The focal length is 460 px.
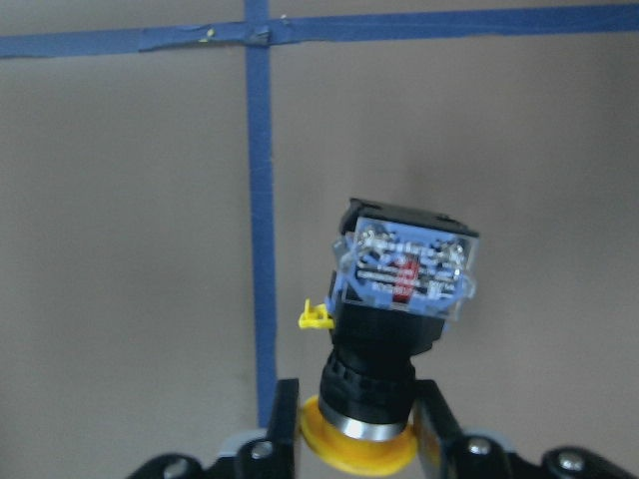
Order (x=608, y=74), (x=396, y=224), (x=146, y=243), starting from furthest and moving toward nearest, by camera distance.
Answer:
(x=146, y=243), (x=608, y=74), (x=396, y=224)

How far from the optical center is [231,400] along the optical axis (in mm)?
208

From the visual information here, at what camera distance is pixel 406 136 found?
0.609ft

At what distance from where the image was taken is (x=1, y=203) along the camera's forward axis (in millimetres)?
208

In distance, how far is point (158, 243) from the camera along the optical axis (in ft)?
0.664

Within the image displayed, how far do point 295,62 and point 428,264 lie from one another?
0.356 feet

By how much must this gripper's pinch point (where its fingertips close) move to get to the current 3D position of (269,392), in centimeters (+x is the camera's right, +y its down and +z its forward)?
(-3.5, 1.0, 4.6)

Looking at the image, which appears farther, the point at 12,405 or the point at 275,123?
the point at 12,405

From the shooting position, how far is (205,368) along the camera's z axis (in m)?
0.208

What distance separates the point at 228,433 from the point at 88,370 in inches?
2.80

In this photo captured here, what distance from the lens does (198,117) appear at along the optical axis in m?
0.193

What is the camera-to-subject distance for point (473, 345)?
0.194 meters

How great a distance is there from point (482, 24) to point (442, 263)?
0.357 feet

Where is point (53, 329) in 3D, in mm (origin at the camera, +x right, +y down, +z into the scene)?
(-123, 41, 213)

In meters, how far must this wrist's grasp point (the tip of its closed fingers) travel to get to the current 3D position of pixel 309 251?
0.066

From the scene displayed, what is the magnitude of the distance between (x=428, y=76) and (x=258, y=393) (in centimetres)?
15.2

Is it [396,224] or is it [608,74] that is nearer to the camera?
[396,224]

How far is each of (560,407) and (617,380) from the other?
25 mm

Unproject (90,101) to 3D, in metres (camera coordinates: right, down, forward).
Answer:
(-0.098, -0.060, 0.197)

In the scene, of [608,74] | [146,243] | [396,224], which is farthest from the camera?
[146,243]

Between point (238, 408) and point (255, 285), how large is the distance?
0.188 ft

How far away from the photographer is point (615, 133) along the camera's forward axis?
7.00 inches

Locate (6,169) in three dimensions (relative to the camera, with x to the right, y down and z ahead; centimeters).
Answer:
(-14.0, -3.2, 20.5)

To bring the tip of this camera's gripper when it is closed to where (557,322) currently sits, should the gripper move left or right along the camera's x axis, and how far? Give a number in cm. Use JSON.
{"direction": "right", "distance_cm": 8.5}

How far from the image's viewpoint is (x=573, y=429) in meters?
0.195

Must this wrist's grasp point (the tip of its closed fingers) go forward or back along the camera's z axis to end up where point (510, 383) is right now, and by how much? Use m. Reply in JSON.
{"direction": "forward", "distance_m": 0.035}

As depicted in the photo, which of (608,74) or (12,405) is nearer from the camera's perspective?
(608,74)
